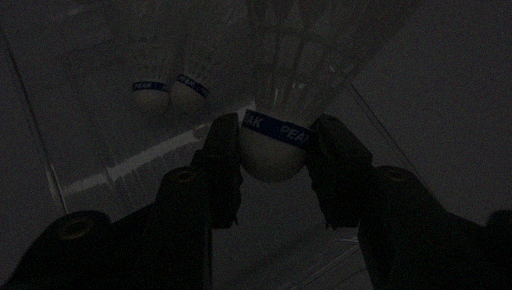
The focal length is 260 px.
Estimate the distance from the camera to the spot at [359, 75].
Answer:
9.5 inches
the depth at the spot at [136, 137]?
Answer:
7.9 inches
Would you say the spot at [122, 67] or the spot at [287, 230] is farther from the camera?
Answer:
the spot at [122, 67]
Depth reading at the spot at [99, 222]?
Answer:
2.4 inches
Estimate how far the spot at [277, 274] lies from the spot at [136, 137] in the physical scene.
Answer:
5.7 inches
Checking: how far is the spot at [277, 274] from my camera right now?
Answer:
7.0 inches
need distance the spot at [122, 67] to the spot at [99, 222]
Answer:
7.8 inches
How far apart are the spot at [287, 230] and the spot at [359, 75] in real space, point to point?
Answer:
6.1 inches
